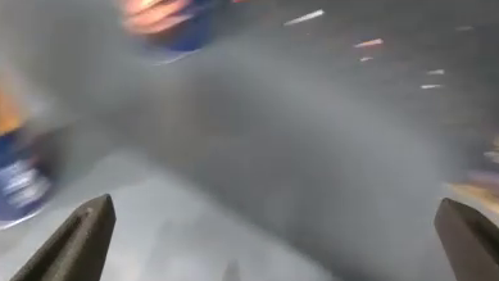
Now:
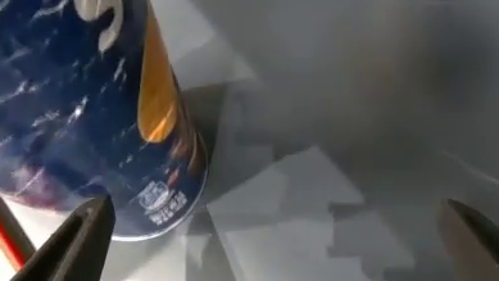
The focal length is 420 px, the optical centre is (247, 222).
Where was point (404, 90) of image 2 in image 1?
[186, 108]
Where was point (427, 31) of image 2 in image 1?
[194, 75]
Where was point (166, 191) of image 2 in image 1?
[31, 176]
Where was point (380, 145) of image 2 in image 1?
[177, 141]
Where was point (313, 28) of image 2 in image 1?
[123, 86]
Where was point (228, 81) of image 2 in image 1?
[73, 125]
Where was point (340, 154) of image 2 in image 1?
[153, 151]
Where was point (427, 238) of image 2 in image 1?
[216, 185]
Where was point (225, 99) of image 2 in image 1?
[72, 136]
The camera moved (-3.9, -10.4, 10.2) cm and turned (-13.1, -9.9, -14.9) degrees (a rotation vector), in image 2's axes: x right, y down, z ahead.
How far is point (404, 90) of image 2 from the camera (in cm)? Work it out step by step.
In image 1: (186, 108)
Lens distortion: small
With the camera's turn undone = (186, 108) rotated by (13.1, 9.9, 14.9) degrees = (304, -6)
Parallax in x = 304 - 404 = -100 px
Pixels from centre = 304 - 247 = 57 px
Depth = (focal length · move right - pixels from centre · move ahead) / parallax = (420 · (-3.9) - 57 · 10.2) / (-100) = (-1638 - 581.4) / (-100) = -2219.4 / (-100) = 22.2 cm
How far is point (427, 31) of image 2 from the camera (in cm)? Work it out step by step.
In image 1: (194, 75)
Lens distortion: small
With the camera's turn undone = (194, 75) rotated by (13.1, 9.9, 14.9) degrees = (322, -44)
Parallax in x = 322 - 427 = -105 px
Pixels from centre = 322 - 247 = 75 px
Depth = (focal length · move right - pixels from centre · move ahead) / parallax = (420 · (-3.9) - 75 · 10.2) / (-105) = (-1638 - 765) / (-105) = -2403 / (-105) = 22.9 cm
